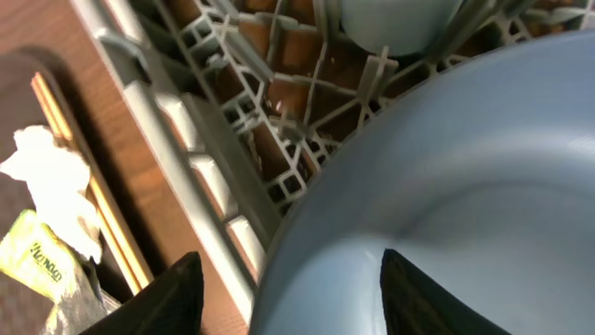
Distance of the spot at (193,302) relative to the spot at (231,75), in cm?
17.9 cm

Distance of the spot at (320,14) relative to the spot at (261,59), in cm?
4.4 cm

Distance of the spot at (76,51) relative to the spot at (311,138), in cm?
22.2 cm

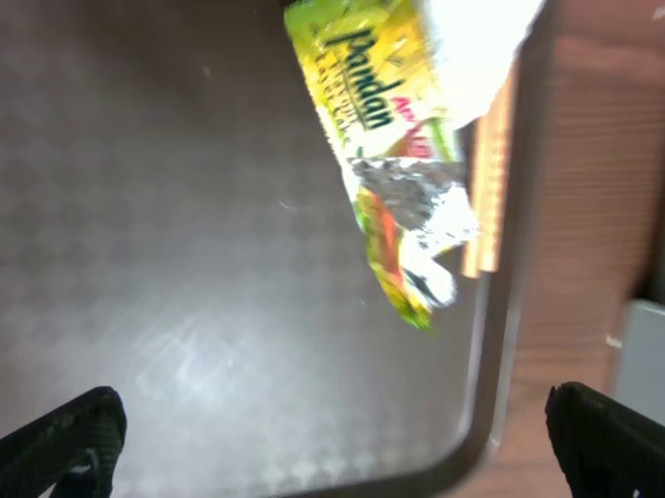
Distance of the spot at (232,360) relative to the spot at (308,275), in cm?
5.7 cm

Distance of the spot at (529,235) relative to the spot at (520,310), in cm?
4.4 cm

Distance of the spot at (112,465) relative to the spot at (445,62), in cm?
18.5 cm

